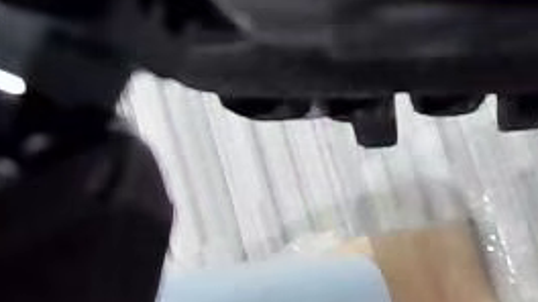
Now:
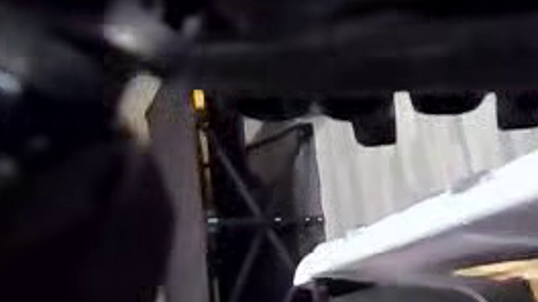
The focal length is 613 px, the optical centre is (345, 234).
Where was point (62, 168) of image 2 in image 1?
on the gripper
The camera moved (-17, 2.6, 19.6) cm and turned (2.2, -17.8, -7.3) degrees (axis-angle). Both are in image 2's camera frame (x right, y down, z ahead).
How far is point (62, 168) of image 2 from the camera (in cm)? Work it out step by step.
Same point in image 1: it moves with the camera, so can't triangulate
Depth ≈ 5.4 cm
